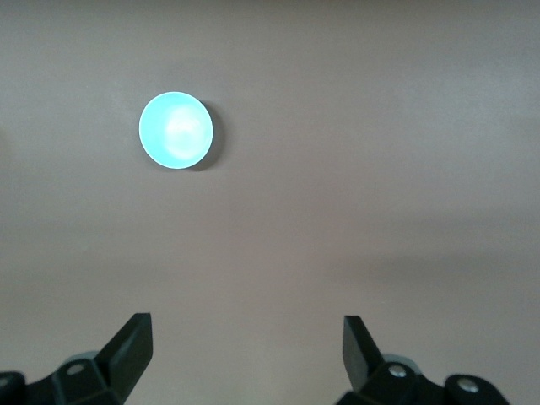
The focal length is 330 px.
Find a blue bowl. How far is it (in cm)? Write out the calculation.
Location: (175, 124)
Edges: (175, 92), (175, 168)
Apparent span = 168 - 92 = 76 px
Physical span: about 12.1 cm
Depth = focal length * physical span / apparent span = 330 * 12.1 / 76 = 52.5 cm
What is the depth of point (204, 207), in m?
0.581
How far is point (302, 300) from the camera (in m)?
0.597
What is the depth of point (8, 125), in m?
0.576
